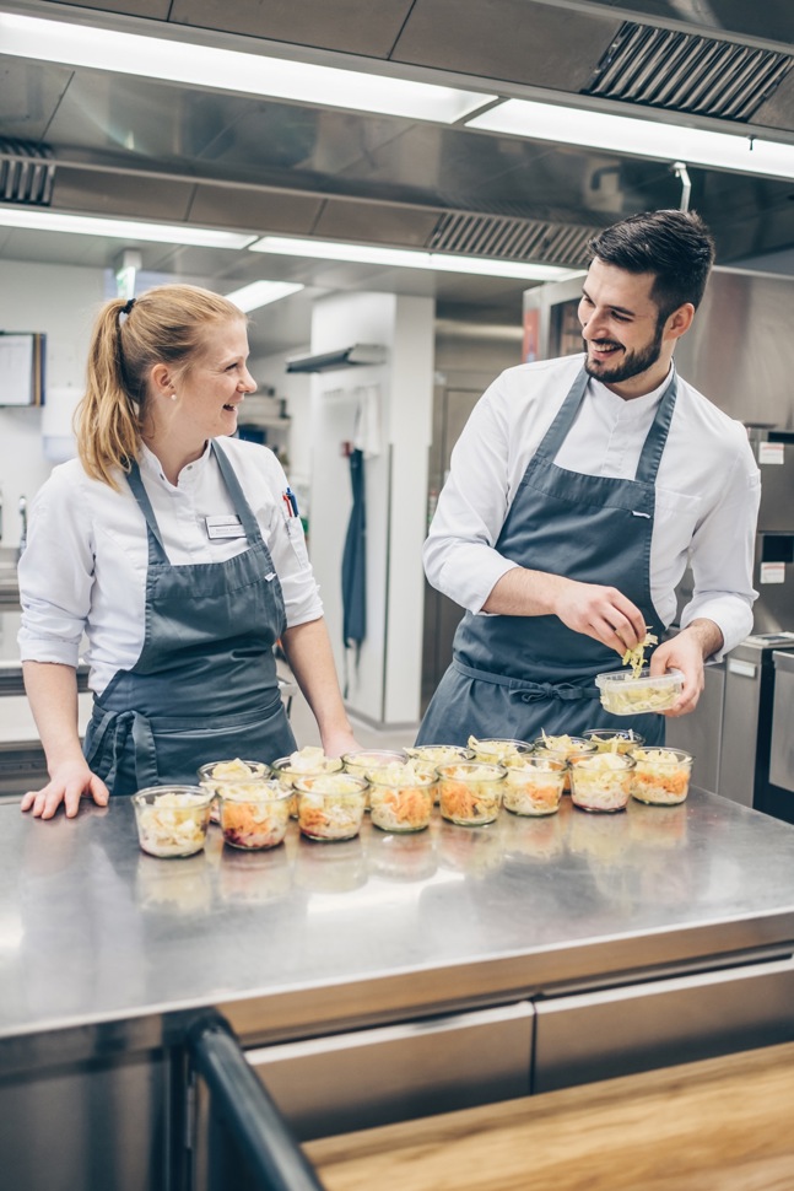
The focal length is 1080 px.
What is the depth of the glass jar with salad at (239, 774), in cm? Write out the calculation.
Endpoints: (210, 822), (270, 768)
Actual size ~ 11.7 cm
Size in the image = sqrt((270 - 210)**2 + (822 - 768)**2) = 81 px
Depth = focal length * actual size / size in the image = 1080 * 11.7 / 81 = 156.0 cm
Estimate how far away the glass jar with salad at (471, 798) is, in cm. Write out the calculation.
Endpoints: (437, 789), (503, 789)
Actual size ~ 9.6 cm
Size in the image = 503 - 437 = 66 px
Depth = focal length * actual size / size in the image = 1080 * 9.6 / 66 = 157.1 cm
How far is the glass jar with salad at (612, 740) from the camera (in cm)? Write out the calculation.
Endpoints: (583, 737), (641, 738)
Actual size ~ 10.0 cm
Size in the image = sqrt((641 - 583)**2 + (738 - 737)**2) = 58 px
Depth = focal length * actual size / size in the image = 1080 * 10.0 / 58 = 186.2 cm
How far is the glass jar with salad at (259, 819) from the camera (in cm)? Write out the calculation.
Endpoints: (217, 804), (291, 804)
Actual size ~ 9.8 cm
Size in the image = 291 - 217 = 74 px
Depth = focal length * actual size / size in the image = 1080 * 9.8 / 74 = 143.0 cm
